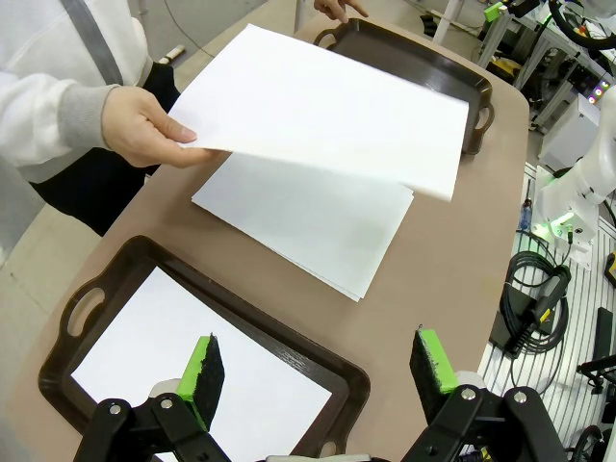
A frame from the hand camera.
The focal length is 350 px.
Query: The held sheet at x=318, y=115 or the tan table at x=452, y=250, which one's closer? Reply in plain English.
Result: That would be the held sheet.
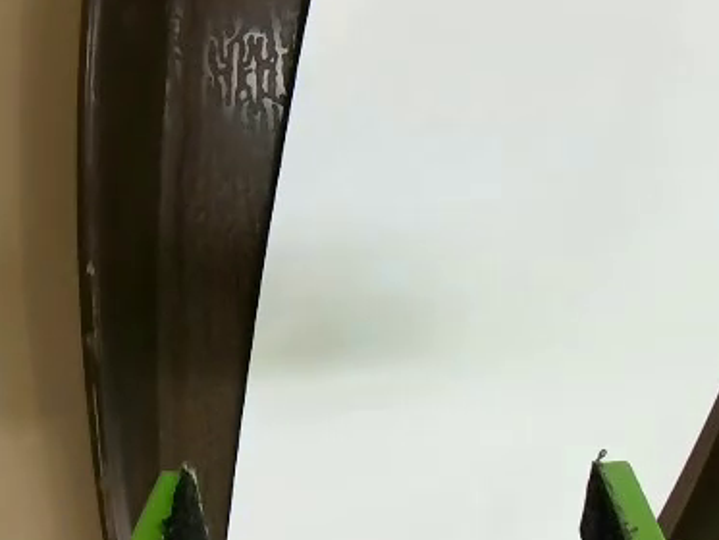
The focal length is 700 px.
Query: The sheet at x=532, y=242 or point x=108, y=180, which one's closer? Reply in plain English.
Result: That would be point x=108, y=180.
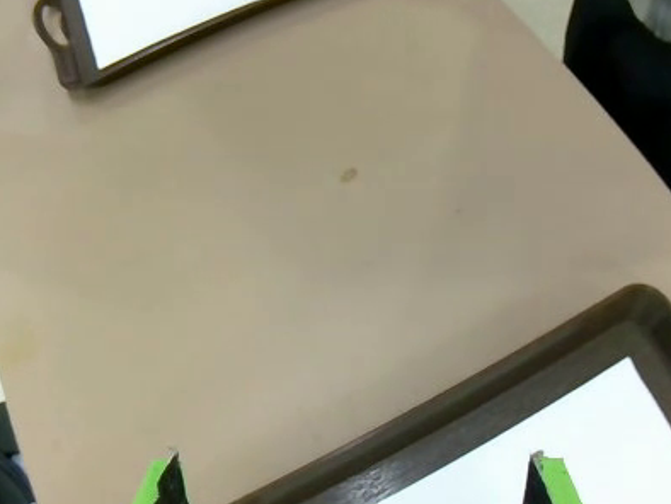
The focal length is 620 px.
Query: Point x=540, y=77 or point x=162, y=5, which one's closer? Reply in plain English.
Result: That would be point x=540, y=77.
